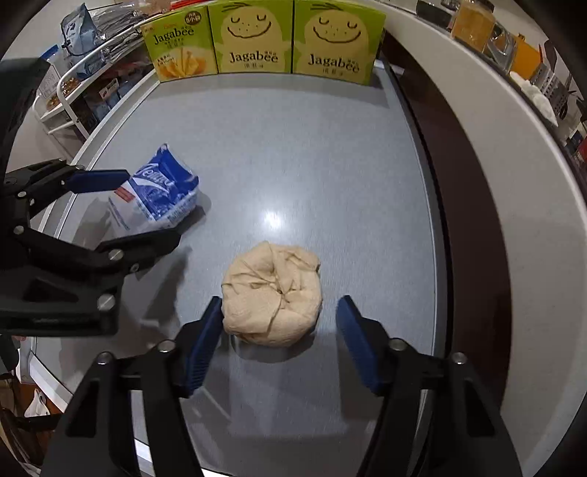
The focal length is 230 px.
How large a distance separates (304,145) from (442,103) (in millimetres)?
122

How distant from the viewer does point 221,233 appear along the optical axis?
0.482 feet

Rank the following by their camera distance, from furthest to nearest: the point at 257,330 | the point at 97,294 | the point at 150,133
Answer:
the point at 150,133 > the point at 257,330 > the point at 97,294

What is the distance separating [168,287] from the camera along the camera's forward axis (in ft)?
0.435

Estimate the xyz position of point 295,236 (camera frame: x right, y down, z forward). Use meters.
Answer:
(0.008, -0.007, 0.145)

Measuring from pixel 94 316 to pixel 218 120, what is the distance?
203mm

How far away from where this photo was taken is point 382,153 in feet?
0.575

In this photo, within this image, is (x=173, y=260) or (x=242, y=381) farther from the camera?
(x=173, y=260)

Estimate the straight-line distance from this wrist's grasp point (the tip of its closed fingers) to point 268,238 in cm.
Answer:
4.6

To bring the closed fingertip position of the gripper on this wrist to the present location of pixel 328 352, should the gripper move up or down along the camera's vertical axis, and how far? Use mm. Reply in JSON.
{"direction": "down", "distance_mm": 24}

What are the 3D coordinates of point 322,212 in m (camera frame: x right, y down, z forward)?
(0.027, -0.024, 0.152)

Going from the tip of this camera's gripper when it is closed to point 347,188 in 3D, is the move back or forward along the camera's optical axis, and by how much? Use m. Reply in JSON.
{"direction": "forward", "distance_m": 0.031}

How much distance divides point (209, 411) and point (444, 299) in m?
0.169

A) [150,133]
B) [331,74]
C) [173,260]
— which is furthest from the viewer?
[331,74]

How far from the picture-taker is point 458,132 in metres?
0.096

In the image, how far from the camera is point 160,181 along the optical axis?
131mm

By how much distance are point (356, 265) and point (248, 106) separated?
0.190 meters

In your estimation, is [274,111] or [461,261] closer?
[461,261]

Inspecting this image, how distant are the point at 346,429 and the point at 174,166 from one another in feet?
0.664

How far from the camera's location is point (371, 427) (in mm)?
98

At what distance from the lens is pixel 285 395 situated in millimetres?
109

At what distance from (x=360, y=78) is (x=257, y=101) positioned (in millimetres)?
140

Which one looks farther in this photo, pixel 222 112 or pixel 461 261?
pixel 222 112

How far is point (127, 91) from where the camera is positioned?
469 mm

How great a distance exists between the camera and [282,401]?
107 mm

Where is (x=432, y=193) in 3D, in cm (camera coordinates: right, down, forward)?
(12.8, -4.6, 15.8)

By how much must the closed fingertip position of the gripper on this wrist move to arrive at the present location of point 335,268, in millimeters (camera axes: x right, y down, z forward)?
(32, -23, 8)
